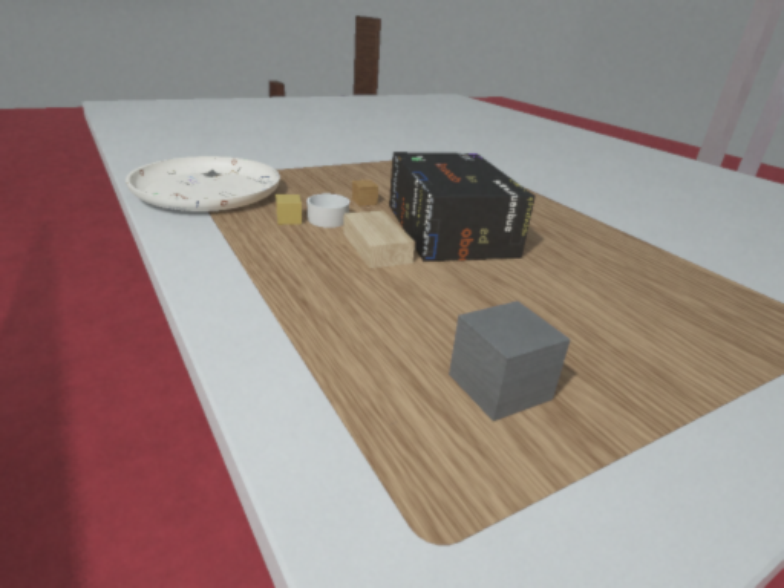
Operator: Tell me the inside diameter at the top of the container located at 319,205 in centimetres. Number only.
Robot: 3.6
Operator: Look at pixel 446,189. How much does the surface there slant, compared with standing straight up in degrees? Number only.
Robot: 89
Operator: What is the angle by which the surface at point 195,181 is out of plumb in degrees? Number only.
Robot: 90
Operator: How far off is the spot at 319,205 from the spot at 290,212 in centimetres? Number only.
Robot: 3.9
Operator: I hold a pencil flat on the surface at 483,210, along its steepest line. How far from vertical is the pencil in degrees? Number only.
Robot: 0
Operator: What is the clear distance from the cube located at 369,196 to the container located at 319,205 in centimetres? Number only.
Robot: 2.9
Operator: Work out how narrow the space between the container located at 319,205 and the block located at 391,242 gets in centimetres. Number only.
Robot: 1.6
